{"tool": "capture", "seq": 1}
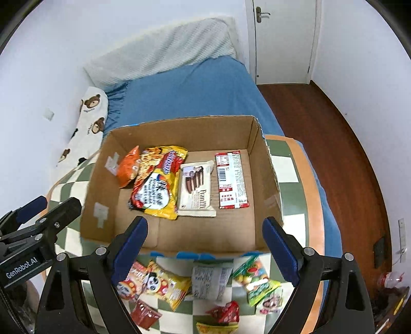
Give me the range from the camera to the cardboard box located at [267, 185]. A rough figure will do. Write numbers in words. Twenty-five centimetres.
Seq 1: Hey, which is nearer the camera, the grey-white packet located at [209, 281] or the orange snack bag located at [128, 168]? The grey-white packet.
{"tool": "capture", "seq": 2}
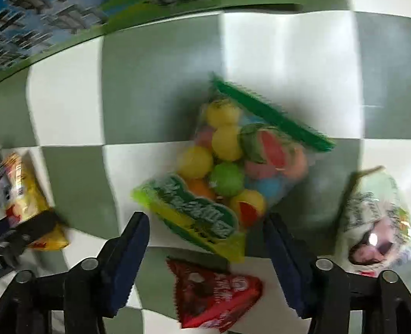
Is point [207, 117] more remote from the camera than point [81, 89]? No.
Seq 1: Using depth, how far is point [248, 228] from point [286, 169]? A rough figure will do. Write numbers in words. Sixteen centimetres.
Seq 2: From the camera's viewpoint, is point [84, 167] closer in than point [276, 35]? No.
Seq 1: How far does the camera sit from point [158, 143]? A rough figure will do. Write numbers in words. Thirty-five centimetres.
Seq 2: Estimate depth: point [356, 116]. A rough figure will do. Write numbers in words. Ten centimetres.
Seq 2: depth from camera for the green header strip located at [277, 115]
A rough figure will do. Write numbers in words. Eleven centimetres.
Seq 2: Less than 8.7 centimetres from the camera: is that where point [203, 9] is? No.
